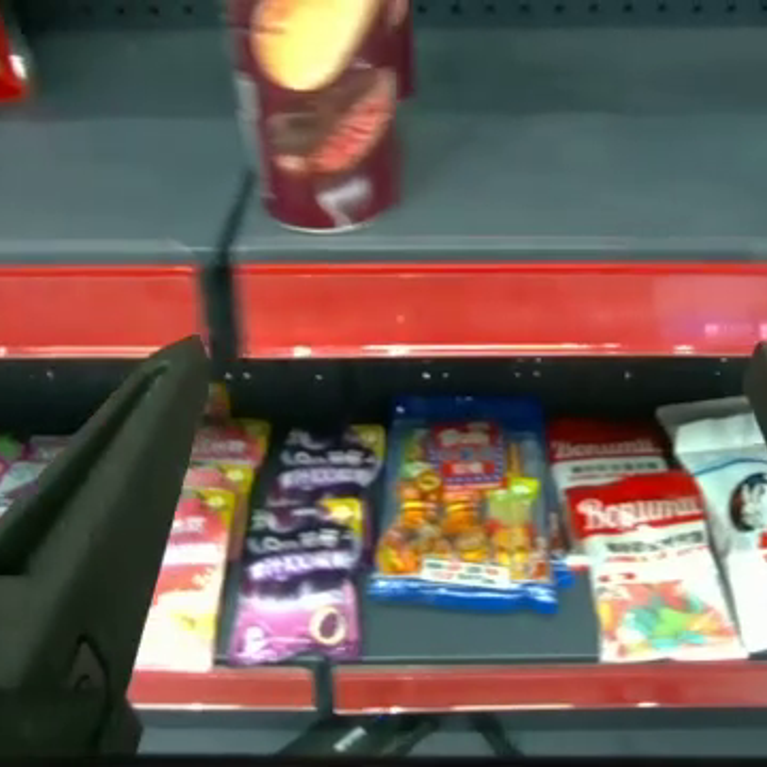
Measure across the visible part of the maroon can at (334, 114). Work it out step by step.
Physical size ≈ 6.4 cm
Edges: (239, 117), (395, 113)
Size in pixels = sqrt((395 - 239)^2 + (117 - 113)^2) = 156 px
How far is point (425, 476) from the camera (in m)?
0.677
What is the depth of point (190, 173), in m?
0.348
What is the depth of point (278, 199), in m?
0.300
